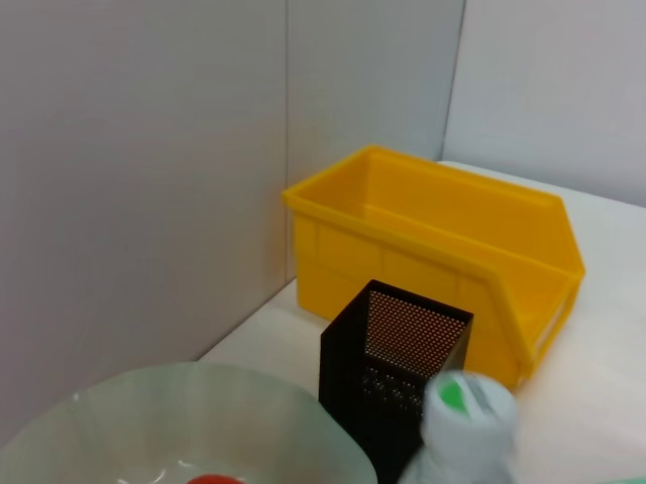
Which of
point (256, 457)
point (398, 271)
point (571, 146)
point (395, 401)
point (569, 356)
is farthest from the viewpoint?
point (571, 146)

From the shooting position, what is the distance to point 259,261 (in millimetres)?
535

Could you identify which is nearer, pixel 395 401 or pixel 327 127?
pixel 395 401

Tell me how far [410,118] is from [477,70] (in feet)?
0.47

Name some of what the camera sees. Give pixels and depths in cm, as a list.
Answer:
- pen holder (399,353): 42.2 cm

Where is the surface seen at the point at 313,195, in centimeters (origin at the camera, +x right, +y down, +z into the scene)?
(-0.2, -4.1, 51.4)

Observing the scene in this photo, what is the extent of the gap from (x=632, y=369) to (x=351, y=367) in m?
0.28

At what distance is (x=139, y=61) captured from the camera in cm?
35.7

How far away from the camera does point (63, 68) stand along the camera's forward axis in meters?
0.32

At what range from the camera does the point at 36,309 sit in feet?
1.15

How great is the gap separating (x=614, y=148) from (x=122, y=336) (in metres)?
0.64

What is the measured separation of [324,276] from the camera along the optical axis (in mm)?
516

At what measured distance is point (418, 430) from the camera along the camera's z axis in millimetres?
351

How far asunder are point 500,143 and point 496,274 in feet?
1.56

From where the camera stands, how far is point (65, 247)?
0.35 meters

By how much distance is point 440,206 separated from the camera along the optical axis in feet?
1.83

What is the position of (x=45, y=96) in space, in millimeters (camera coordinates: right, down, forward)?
(-136, -75, 313)

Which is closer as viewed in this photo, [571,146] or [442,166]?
[442,166]
